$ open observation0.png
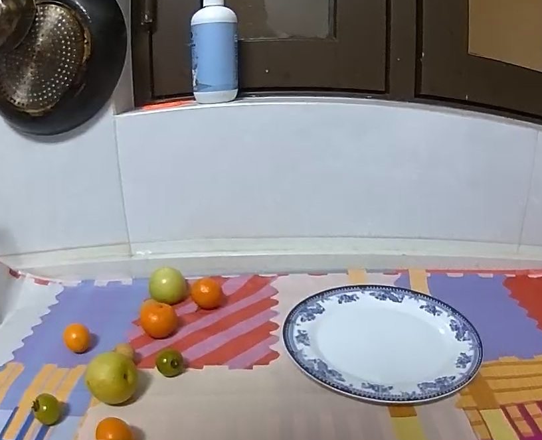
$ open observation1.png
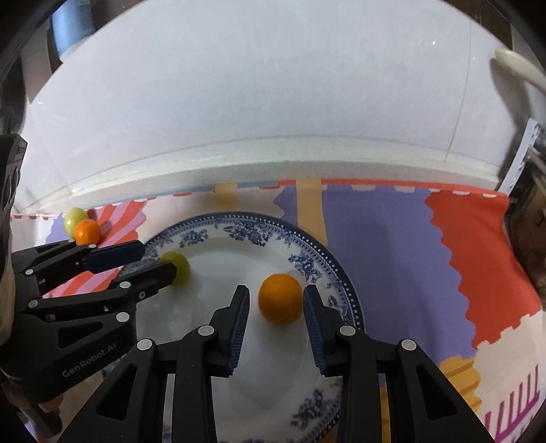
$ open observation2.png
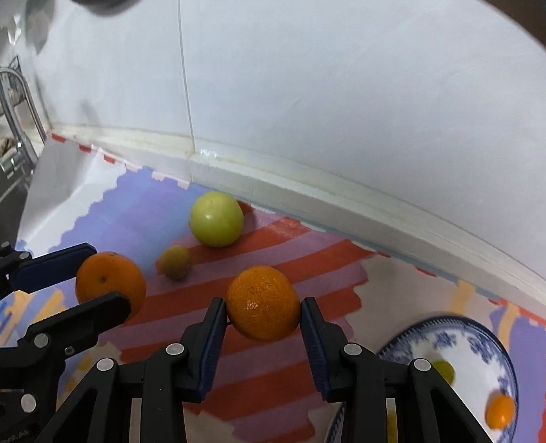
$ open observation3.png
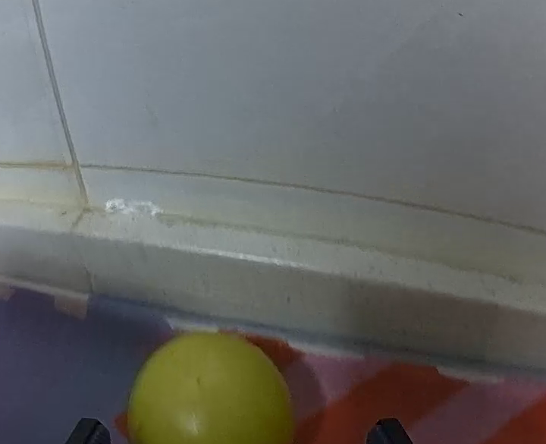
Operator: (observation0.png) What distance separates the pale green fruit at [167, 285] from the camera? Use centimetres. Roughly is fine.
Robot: 50 centimeters.
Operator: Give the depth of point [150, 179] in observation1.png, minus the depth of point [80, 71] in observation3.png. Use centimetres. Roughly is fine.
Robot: 8 centimeters.
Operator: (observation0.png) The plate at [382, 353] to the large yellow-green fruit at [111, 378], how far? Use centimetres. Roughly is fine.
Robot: 27 centimeters.
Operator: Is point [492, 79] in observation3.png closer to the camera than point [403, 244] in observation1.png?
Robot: Yes.
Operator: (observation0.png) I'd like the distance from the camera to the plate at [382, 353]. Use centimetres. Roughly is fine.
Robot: 39 centimeters.
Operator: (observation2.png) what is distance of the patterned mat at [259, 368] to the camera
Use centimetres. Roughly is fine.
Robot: 15 centimeters.
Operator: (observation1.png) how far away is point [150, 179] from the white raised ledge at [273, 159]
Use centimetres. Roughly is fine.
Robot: 15 centimeters.
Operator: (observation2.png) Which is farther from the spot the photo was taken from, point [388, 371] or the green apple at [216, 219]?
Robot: The green apple at [216, 219].
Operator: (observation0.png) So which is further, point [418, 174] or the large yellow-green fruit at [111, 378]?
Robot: Point [418, 174].
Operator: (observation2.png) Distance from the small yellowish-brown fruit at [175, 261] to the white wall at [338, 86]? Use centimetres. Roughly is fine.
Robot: 18 centimeters.
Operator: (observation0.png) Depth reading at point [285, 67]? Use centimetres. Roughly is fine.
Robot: 55 centimeters.
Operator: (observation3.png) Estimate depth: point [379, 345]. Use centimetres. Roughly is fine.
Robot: 15 centimeters.
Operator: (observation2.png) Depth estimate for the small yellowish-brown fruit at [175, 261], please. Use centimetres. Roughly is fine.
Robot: 18 centimeters.
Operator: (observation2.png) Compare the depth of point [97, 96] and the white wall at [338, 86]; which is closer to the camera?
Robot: The white wall at [338, 86].
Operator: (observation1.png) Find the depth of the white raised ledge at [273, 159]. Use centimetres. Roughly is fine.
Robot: 20 centimeters.
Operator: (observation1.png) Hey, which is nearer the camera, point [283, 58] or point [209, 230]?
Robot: Point [283, 58].
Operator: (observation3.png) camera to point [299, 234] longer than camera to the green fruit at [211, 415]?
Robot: Yes.
